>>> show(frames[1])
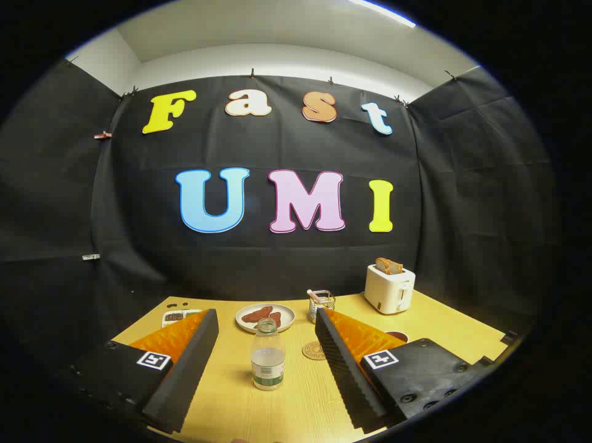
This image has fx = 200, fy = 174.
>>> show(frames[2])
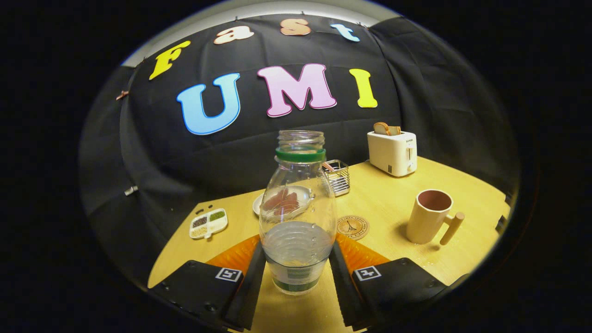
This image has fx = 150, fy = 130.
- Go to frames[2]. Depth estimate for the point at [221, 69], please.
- It's 46.6 centimeters away.
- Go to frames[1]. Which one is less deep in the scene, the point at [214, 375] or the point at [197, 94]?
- The point at [214, 375] is nearer the lens.
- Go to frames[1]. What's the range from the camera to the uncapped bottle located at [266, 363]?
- 23.6 centimeters, roughly.
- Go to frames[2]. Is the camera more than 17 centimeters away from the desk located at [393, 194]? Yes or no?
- Yes.
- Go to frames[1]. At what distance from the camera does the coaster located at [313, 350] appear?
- 41.4 centimeters from the camera.
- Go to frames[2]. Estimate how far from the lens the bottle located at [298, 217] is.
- It's 8.9 centimeters away.
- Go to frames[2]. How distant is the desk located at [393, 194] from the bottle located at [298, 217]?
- Estimated: 41.8 centimeters.
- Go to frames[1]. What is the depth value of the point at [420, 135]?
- 110.6 centimeters or so.
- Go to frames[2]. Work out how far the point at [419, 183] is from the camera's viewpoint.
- Its depth is about 40.3 centimeters.
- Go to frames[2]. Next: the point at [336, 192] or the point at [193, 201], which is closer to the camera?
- I'd say the point at [336, 192].
